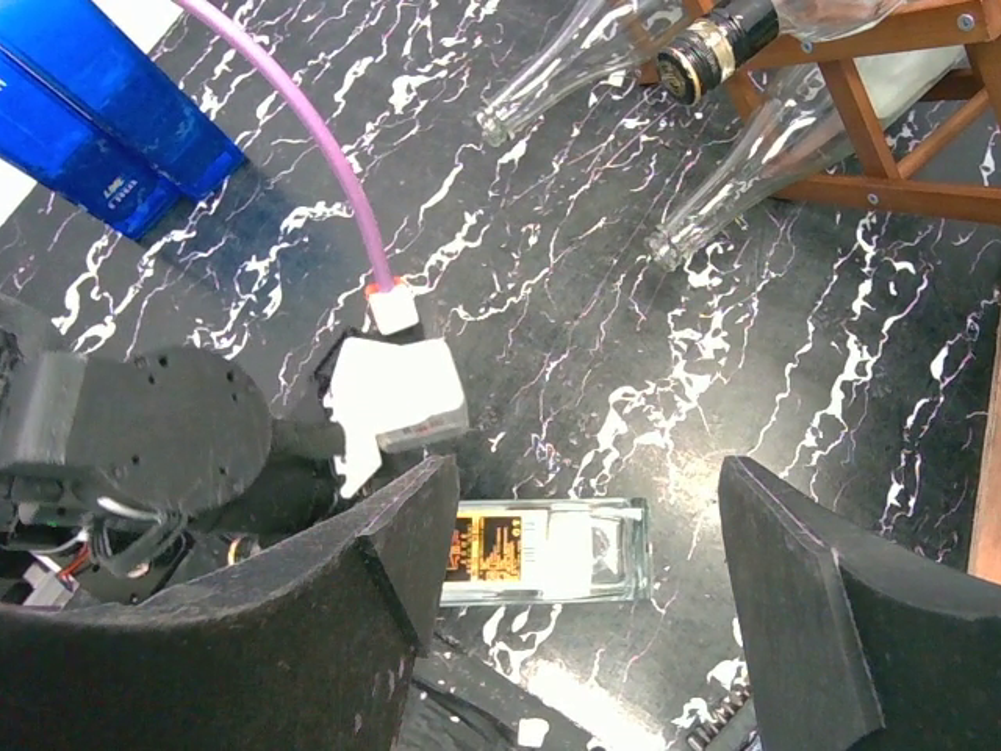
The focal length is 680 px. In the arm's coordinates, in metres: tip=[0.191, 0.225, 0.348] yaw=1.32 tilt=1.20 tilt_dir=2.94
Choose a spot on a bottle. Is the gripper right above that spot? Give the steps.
Bottle: at (615, 32)
Spot straight below the gripper: (650, 565)
Gap right in the image ≈ -0.009 m
Gap up in the image ≈ 0.362 m
Image right, in the arm's axes = (cos(yaw), sin(yaw)) = (cos(1.32), sin(1.32)) = (0.248, 0.969)
Image up, in the arm's axes = (-sin(yaw), cos(yaw)) = (-0.969, 0.248)
Move = gap right · image right + gap up · image up = -0.009 · (0.248, 0.969) + 0.362 · (-0.969, 0.248) = (-0.353, 0.081) m
Goal = tip + move = (0.191, 0.225) + (-0.353, 0.081) = (-0.162, 0.306) m
Distance to move = √((-0.353)² + 0.081²) = 0.362 m
Lined up (within 0.02 m)? 0.362 ≥ 0.02, so no
